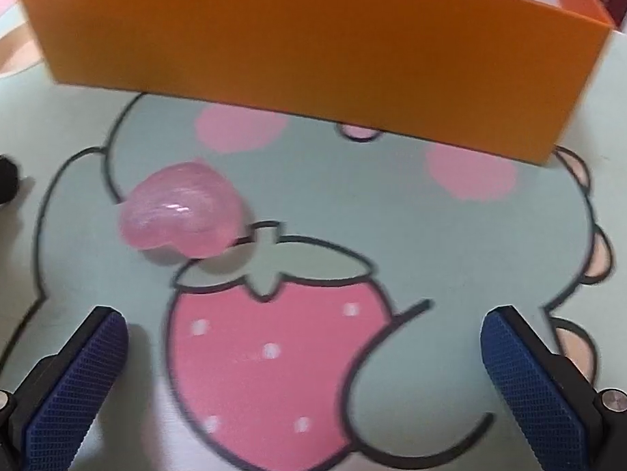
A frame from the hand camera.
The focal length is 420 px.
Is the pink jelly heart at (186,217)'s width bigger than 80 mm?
no
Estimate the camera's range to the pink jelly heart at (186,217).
I'd estimate 0.121 m.
